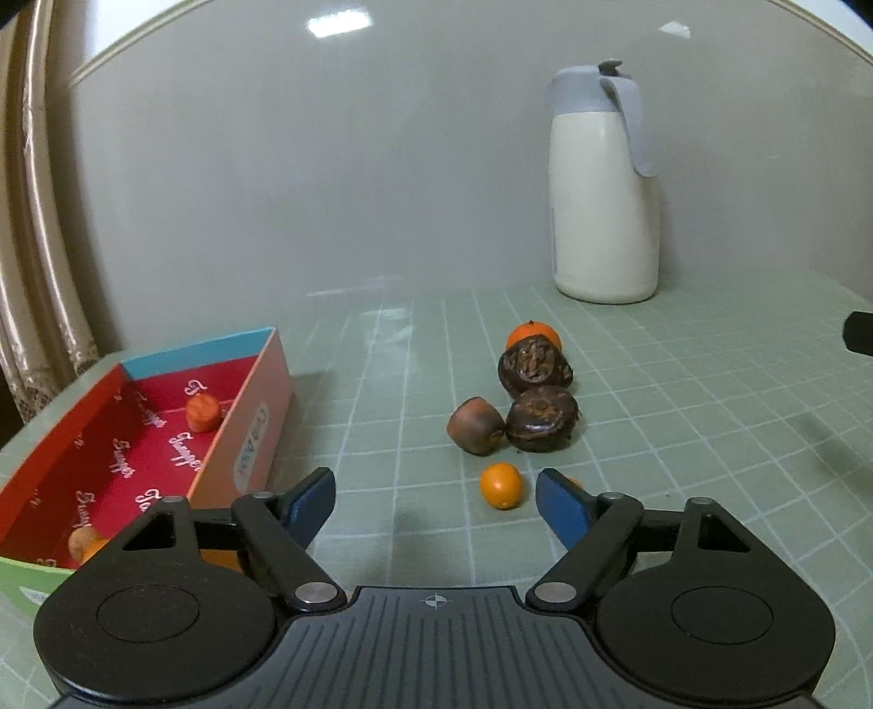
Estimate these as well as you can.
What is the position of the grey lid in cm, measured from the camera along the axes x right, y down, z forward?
14.4, -28.3, 31.5
